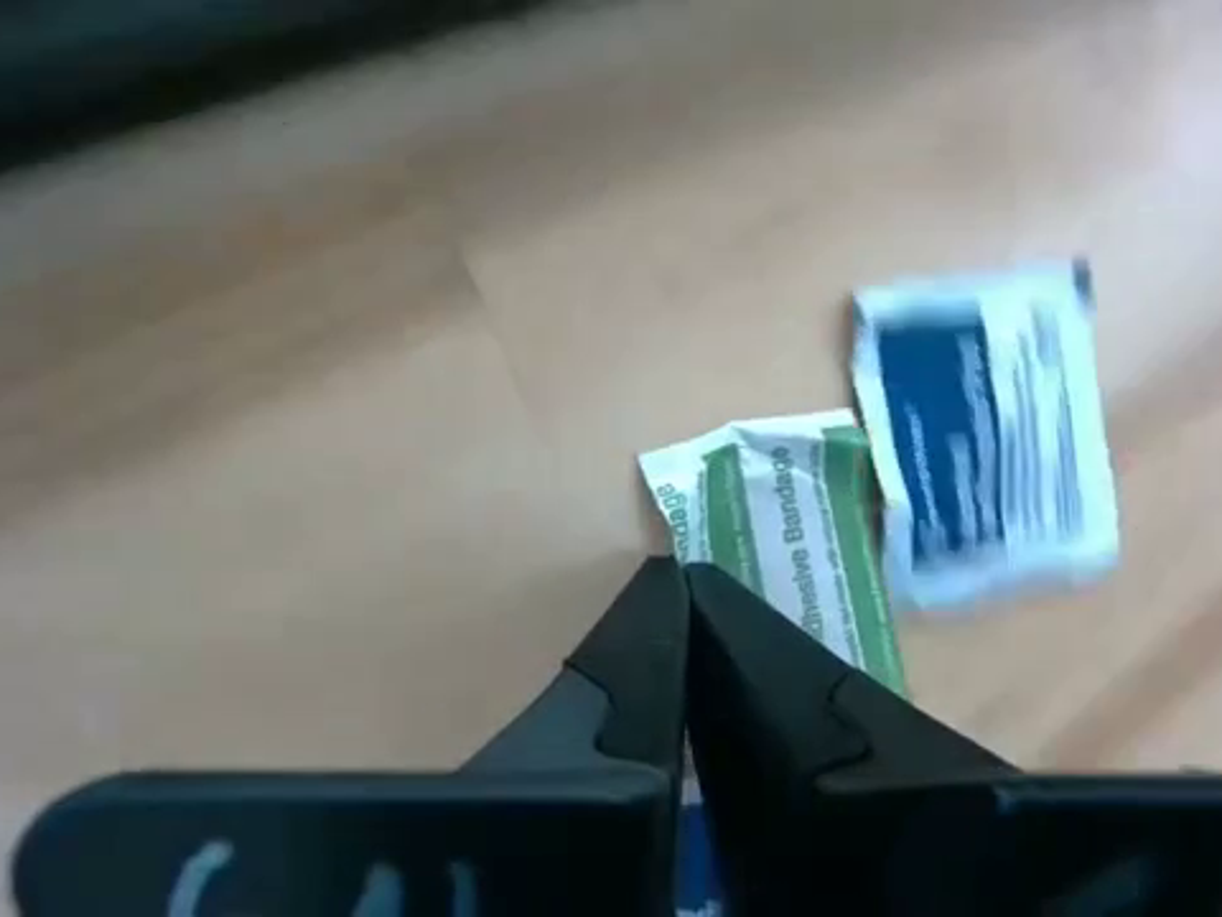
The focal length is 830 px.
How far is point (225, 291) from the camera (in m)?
0.093
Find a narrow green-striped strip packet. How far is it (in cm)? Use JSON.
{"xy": [765, 487], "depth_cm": 11.4}
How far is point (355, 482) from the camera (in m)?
0.098
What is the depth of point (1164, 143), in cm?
14.2
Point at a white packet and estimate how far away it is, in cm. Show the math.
Location: (973, 342)
Edge pixels: (965, 275), (1003, 592)
Size in the image = sqrt((1003 - 965)^2 + (592 - 275)^2) = 319 px
Physical size: about 5.0 cm
Distance = focal length * physical size / size in the image = 830 * 5.0 / 319 = 13.0 cm
